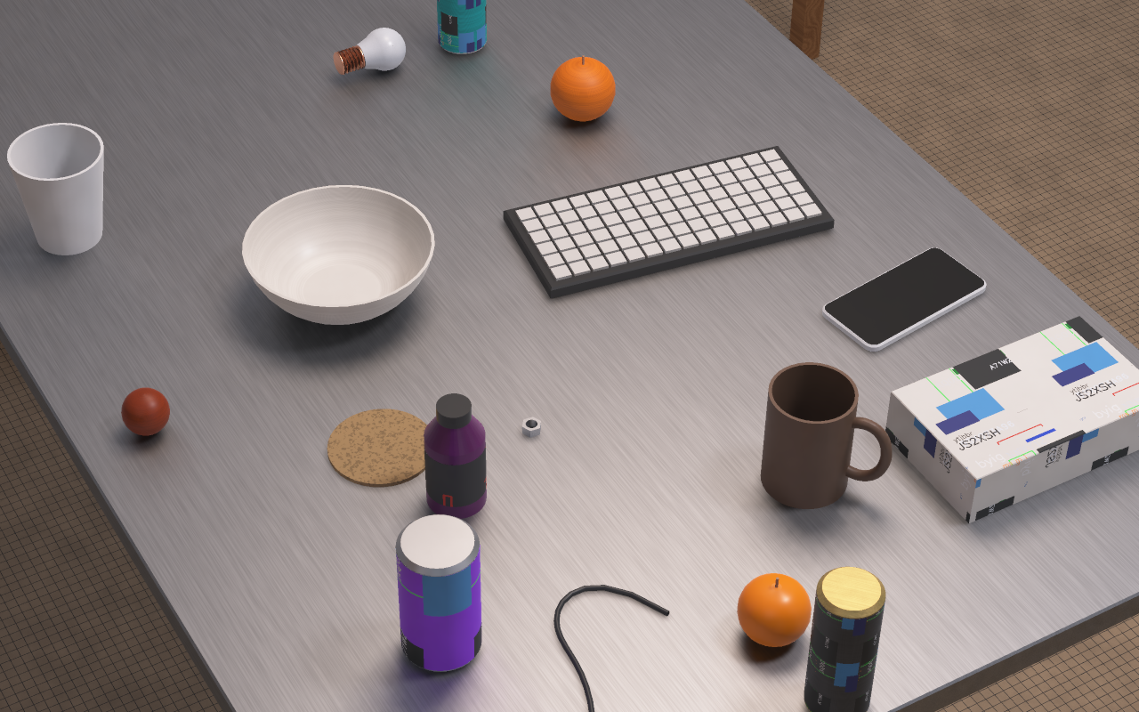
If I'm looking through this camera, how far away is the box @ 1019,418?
About 2.05m from the camera.
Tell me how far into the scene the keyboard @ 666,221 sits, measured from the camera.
That's 2.31m.
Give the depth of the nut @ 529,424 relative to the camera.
The depth is 2.11m.
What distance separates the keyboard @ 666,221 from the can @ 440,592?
roughly 0.61m
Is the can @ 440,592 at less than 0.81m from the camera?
nope
